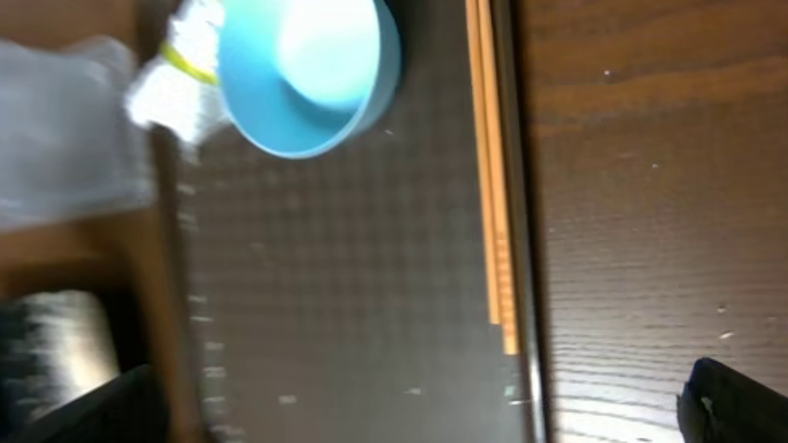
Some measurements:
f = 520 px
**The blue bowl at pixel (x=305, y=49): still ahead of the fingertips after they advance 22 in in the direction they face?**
no

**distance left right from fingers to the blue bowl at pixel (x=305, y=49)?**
Around 2.9 in to the left.

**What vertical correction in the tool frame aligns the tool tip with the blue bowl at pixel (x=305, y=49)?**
Moving 1.2 in up aligns it.

